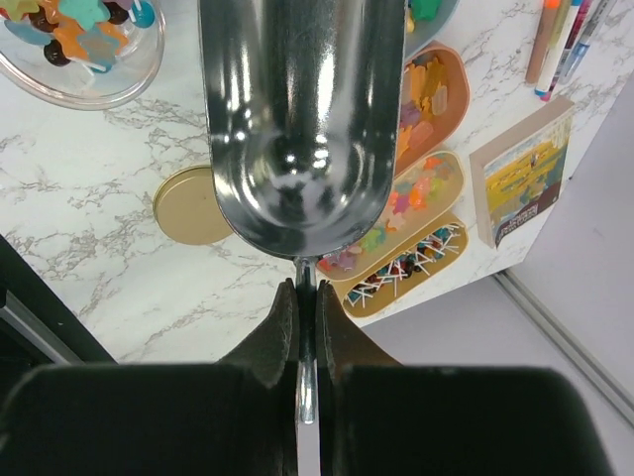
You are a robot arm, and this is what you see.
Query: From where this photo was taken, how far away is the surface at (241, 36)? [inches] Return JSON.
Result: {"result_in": 4.5}
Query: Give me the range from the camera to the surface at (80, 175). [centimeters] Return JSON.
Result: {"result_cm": 29.5}
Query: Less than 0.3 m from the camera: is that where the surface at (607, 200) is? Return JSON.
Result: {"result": false}
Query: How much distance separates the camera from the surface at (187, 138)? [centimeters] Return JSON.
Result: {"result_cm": 31.0}
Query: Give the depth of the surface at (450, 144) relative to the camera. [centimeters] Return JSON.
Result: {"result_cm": 43.8}
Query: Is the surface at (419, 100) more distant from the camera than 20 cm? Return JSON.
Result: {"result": true}
